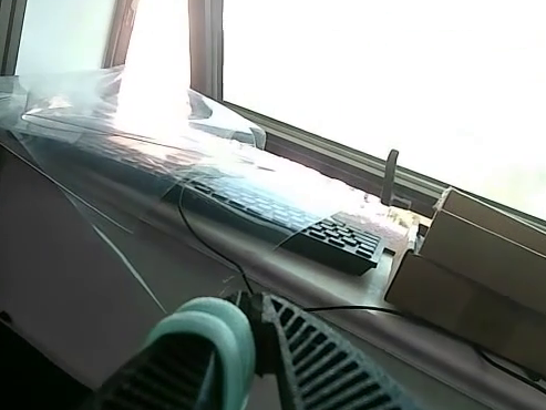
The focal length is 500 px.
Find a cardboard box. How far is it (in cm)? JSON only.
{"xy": [425, 290], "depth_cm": 51.4}
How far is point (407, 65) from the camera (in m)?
0.974
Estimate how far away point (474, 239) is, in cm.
48.0
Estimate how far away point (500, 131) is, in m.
0.925
